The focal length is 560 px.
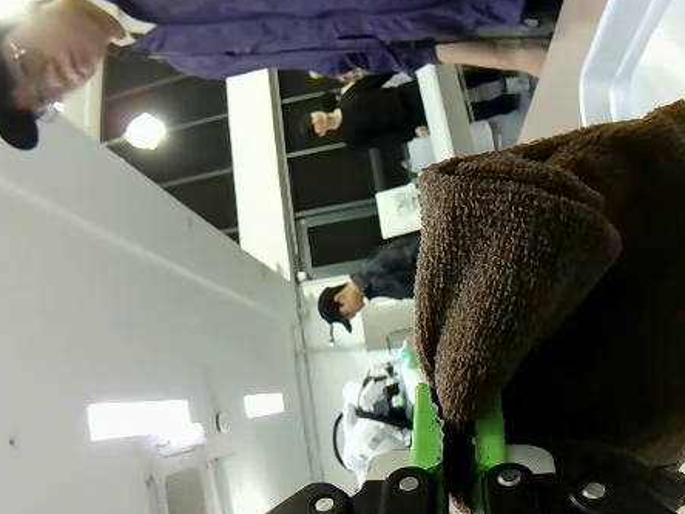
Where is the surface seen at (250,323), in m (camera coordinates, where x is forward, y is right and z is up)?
(4.924, -0.813, -0.588)

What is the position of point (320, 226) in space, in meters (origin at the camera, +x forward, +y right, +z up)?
(6.698, -0.266, 0.367)

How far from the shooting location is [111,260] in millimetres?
2865

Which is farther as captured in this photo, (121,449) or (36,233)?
(121,449)

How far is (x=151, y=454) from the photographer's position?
2839 millimetres

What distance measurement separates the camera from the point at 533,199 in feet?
0.356

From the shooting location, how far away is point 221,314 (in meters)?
4.286

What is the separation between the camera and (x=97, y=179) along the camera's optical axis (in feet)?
9.380

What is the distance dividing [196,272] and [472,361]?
3.996 m

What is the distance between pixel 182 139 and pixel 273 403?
10.895 feet

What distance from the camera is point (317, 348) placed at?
6.162m

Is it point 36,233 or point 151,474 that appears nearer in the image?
point 36,233

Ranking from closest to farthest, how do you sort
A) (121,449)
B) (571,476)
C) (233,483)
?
(571,476), (121,449), (233,483)

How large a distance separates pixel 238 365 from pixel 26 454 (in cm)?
254.1

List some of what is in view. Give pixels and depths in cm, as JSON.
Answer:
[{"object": "dark brown cloth", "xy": [585, 284], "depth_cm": 11.3}]

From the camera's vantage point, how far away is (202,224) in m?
4.267

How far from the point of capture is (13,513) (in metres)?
1.715

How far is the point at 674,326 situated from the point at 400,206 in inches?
206.11
